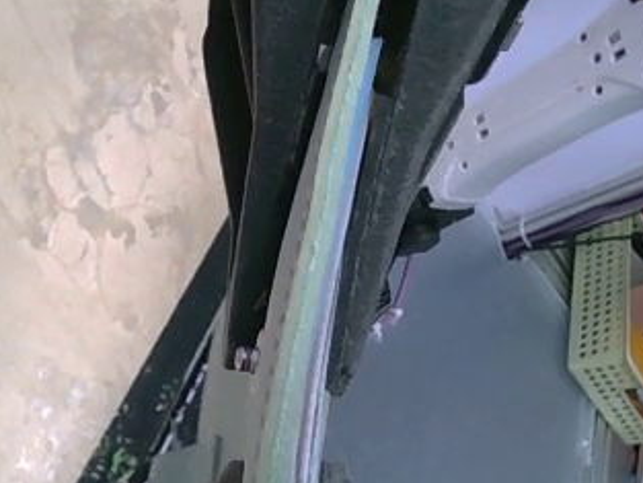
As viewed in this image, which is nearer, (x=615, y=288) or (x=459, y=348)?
(x=459, y=348)

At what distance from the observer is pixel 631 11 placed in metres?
0.462

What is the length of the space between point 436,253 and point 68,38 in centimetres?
44.0

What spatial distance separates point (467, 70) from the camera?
0.409 ft

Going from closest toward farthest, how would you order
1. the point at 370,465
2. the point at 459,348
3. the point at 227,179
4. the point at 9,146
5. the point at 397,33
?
the point at 397,33
the point at 227,179
the point at 9,146
the point at 370,465
the point at 459,348

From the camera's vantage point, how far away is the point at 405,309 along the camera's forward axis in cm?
78.7

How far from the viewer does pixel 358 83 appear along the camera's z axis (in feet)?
0.379

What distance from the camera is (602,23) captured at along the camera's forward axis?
1.572ft

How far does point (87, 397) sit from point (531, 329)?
63.0cm

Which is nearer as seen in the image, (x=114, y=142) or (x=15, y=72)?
(x=15, y=72)

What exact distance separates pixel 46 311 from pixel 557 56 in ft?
1.159

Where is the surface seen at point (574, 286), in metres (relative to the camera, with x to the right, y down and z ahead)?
(0.345, 0.062, 1.086)

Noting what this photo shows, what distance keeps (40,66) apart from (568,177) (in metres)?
0.630

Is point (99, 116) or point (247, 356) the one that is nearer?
point (247, 356)

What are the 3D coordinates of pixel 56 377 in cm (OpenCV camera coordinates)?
(-16.2, 8.3, 48.4)

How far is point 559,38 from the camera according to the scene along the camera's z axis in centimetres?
85.2

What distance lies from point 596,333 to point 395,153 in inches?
37.60

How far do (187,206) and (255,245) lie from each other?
505 millimetres

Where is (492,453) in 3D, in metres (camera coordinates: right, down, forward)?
(0.180, 0.222, 0.817)

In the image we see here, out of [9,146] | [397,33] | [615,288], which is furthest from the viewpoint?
[615,288]

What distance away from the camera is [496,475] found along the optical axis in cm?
80.6

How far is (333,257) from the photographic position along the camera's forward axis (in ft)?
0.353

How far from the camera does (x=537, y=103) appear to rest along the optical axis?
52.0cm
